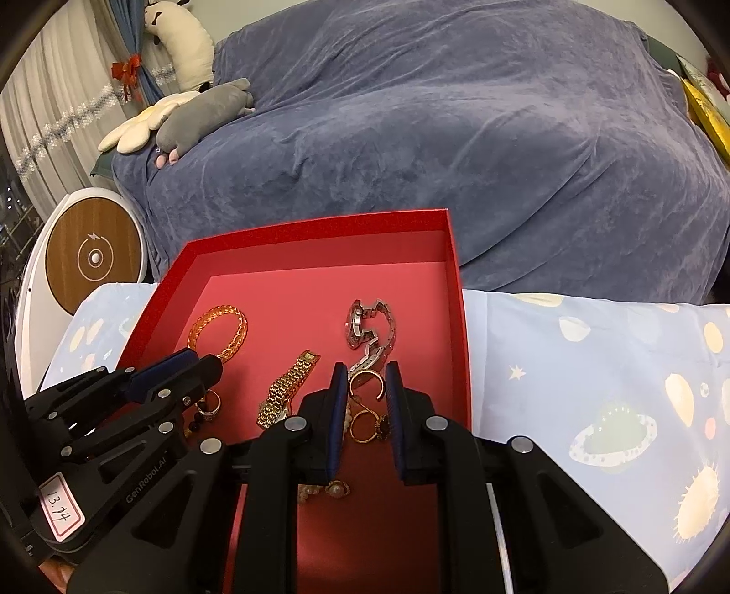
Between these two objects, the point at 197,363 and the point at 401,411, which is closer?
the point at 401,411

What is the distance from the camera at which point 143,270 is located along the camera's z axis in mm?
883

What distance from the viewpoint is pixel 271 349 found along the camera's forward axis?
0.20m

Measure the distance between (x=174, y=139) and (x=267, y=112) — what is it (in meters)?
0.36

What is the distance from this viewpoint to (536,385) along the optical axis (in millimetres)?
136

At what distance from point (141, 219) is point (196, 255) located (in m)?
0.95

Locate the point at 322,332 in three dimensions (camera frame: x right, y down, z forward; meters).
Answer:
(-0.030, 0.025, 0.196)

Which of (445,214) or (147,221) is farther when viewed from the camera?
(147,221)

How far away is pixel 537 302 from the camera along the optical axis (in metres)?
0.17

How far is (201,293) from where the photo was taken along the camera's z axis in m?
0.25

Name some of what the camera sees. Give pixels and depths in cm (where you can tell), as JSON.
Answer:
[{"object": "watch", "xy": [370, 327], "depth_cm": 18.9}, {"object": "tray", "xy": [455, 294]}, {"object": "light blue planet-print cloth", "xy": [593, 366], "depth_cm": 13.0}]

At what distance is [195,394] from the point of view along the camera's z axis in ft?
0.39

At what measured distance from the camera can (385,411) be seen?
15.2cm

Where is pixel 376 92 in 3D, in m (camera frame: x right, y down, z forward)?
(0.031, -0.576, 0.642)

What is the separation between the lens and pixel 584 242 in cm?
48.5

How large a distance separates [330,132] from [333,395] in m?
0.61

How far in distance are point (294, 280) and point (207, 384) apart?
12.1 cm

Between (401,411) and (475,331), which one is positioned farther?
(475,331)
